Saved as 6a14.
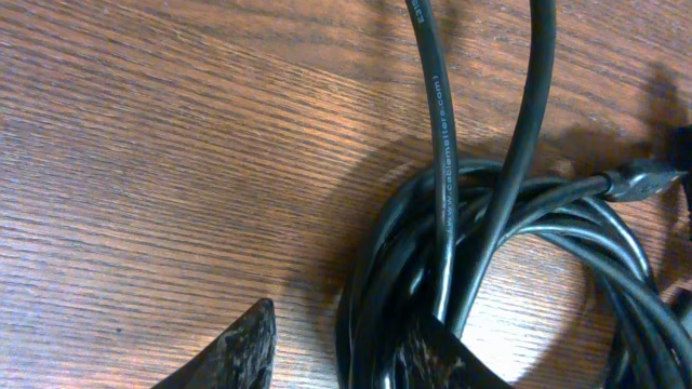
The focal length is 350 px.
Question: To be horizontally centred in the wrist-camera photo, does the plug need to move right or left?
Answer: left

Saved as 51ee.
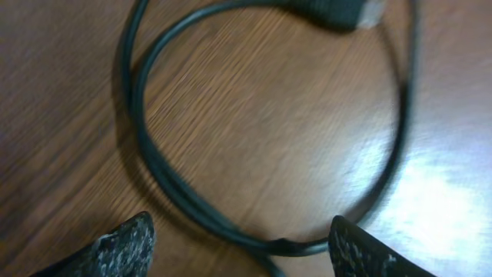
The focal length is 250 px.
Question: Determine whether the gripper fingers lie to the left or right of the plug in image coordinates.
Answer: left

